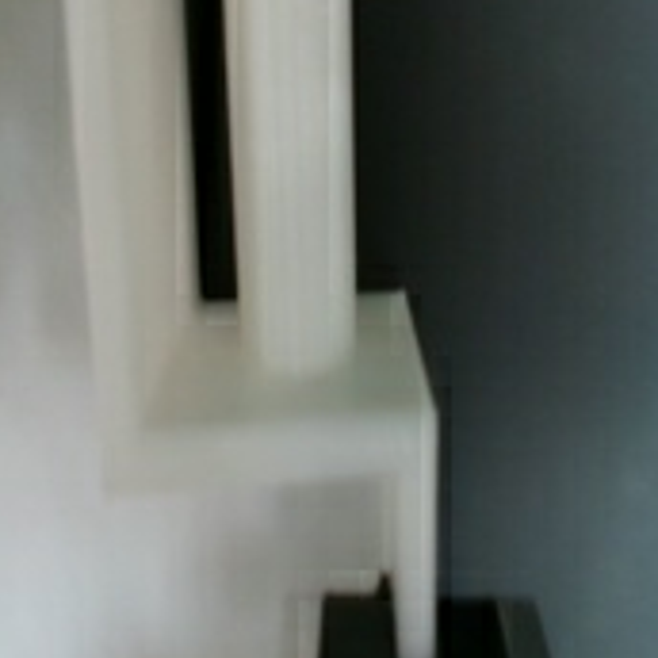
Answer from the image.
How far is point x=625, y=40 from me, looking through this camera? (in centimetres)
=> 8.6 centimeters
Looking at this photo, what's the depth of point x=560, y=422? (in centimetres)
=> 9.6 centimeters
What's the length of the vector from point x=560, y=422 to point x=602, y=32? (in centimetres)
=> 3.5 centimeters
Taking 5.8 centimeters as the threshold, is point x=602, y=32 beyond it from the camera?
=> yes
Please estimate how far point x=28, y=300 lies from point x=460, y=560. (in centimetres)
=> 7.6 centimeters
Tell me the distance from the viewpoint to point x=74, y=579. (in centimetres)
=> 11.2 centimeters
